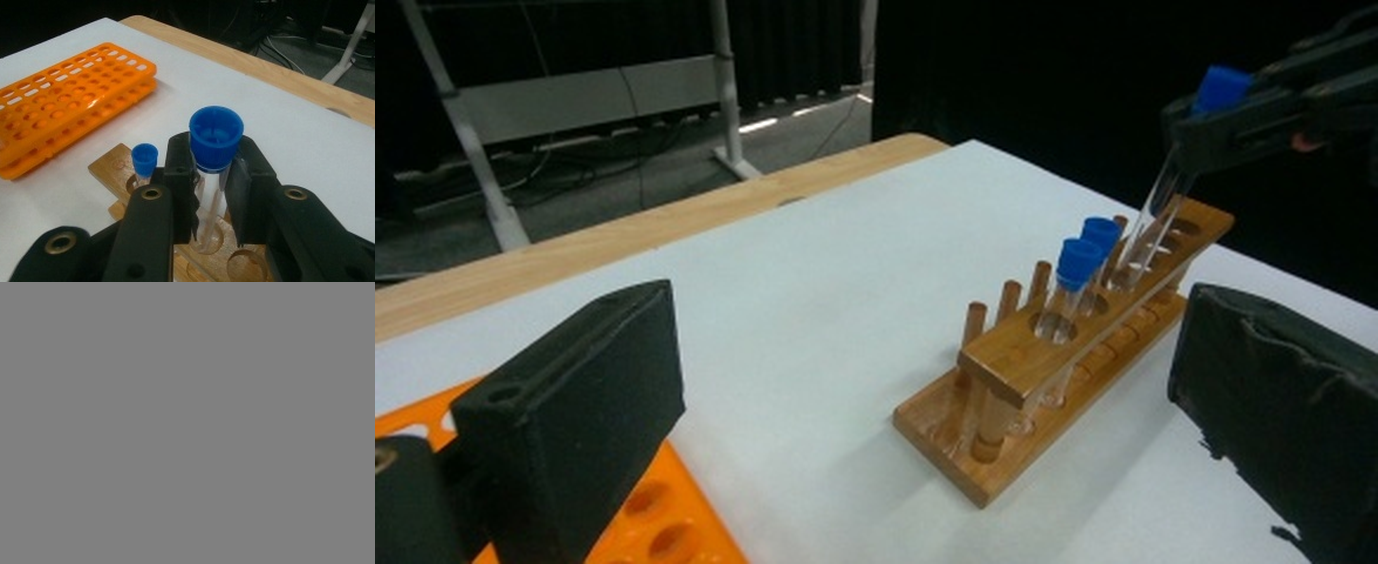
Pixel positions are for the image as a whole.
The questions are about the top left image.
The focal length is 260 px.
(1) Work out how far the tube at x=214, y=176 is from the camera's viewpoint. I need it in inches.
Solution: 3.2
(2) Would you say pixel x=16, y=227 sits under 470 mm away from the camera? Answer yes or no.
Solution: yes
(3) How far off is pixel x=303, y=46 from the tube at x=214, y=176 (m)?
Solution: 2.015
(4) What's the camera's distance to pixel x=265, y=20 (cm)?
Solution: 177.5
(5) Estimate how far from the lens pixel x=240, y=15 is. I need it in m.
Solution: 1.492
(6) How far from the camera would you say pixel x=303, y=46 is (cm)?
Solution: 179.7
